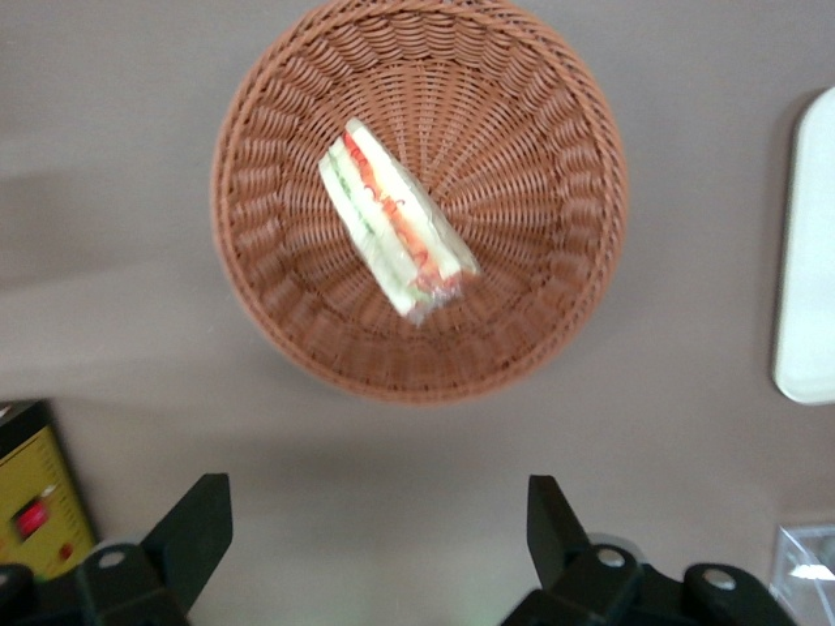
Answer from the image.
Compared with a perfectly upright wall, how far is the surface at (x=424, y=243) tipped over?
50 degrees
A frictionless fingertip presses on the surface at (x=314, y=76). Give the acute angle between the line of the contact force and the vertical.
63 degrees
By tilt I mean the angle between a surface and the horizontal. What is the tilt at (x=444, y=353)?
48 degrees
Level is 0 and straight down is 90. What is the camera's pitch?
72 degrees
